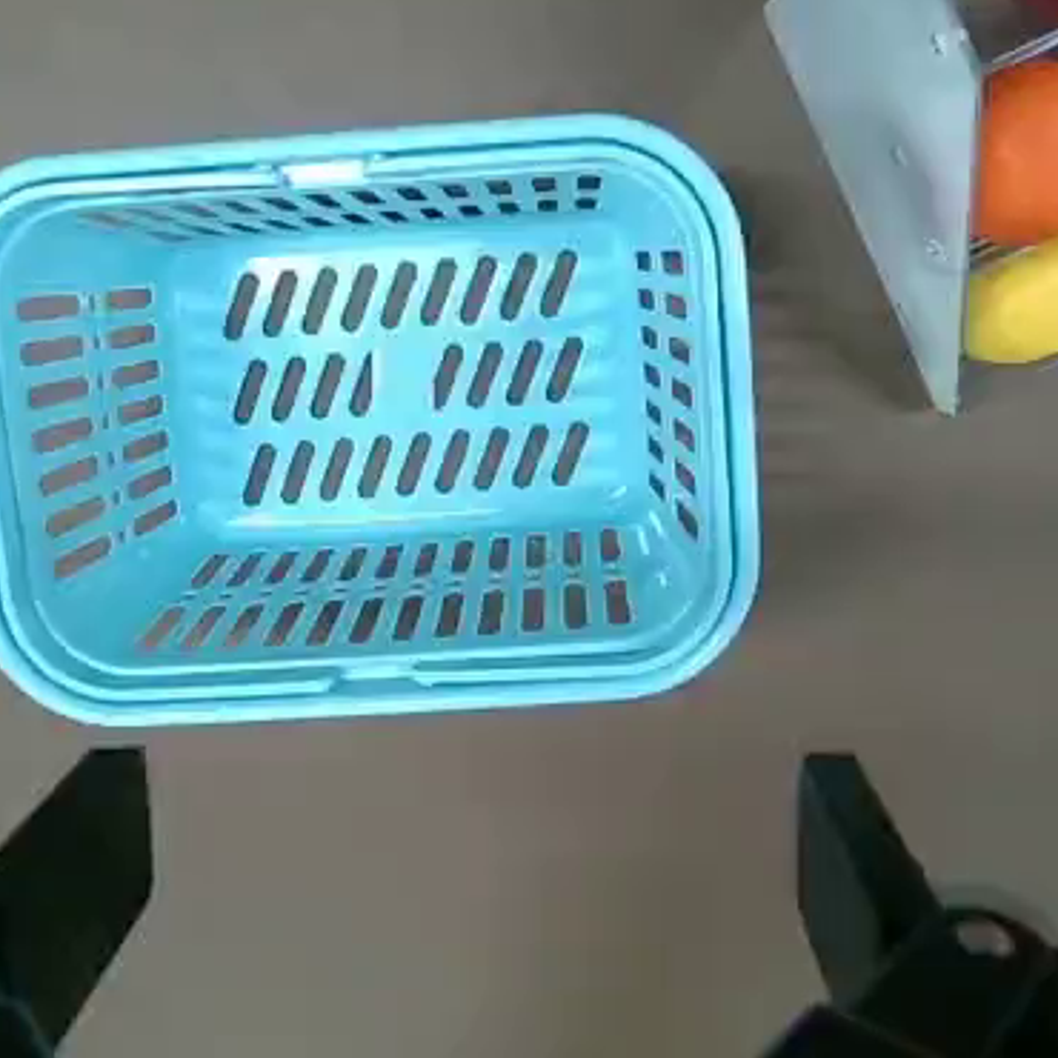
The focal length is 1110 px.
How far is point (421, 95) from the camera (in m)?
0.594
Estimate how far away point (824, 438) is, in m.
0.616
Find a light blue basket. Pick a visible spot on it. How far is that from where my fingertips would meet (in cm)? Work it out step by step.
Where the fingertips would meet: pixel (480, 770), depth ≈ 15.6 cm
Light blue basket: pixel (358, 421), depth ≈ 61.9 cm
Forward = object depth - fingertip depth = 61.9 - 15.6 = 46.3 cm
Right of the fingertips ≈ -9.2 cm
Down from the fingertips ≈ -4.4 cm
Total distance = √(forward² + right² + down²) = √(46.3² + (-9.2)² + (-4.4)²) = 47.4 cm
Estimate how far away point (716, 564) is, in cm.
44.7
